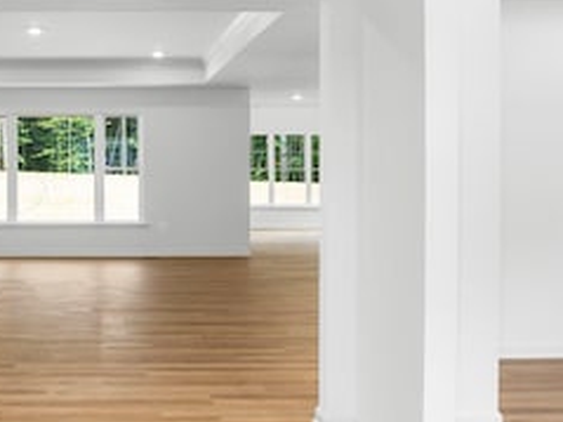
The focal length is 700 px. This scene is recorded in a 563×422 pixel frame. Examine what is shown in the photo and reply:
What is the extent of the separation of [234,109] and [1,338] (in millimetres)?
6095

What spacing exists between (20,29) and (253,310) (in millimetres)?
3608

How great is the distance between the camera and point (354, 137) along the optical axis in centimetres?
357

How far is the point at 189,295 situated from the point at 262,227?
292 inches

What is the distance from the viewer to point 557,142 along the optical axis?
5.25 m

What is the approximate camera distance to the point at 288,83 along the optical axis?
10471 millimetres

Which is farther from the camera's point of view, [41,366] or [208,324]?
[208,324]

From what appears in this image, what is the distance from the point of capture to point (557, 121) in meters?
5.21

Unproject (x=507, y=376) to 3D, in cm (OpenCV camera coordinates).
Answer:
(131, 100, 489)

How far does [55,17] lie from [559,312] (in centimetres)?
469

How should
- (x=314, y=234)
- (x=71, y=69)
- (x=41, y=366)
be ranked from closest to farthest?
(x=41, y=366)
(x=71, y=69)
(x=314, y=234)

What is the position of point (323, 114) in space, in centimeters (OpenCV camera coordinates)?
(18, -47, 357)

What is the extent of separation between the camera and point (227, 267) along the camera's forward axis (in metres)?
9.43

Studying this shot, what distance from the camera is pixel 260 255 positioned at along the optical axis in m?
10.8

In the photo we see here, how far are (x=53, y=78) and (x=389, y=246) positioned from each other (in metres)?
6.98

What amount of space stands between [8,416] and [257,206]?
446 inches

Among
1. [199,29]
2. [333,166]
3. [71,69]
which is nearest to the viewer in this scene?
[333,166]

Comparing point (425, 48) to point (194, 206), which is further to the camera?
point (194, 206)

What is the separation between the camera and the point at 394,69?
3.16 metres

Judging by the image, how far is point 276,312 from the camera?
21.8 feet

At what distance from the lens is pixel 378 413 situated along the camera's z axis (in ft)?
11.0

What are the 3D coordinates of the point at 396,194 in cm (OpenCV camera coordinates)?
(44, -8, 316)

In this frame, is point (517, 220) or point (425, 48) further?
point (517, 220)
